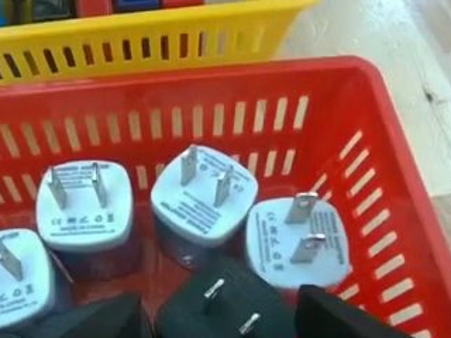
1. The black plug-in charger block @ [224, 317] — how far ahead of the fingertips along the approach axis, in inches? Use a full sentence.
The gripper's remaining advance to be level with the black plug-in charger block @ [224, 317] is 0.4 inches.
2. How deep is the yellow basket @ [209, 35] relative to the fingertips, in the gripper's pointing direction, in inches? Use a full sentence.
For the fingertips to be even with the yellow basket @ [209, 35], the arm must advance 3.0 inches.
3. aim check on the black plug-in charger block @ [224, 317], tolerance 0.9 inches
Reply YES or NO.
YES.
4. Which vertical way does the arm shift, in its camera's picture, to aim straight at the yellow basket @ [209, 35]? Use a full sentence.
Aiming the end effector at the yellow basket @ [209, 35] requires, in the camera image, a move up.
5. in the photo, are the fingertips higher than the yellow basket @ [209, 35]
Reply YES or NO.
NO.
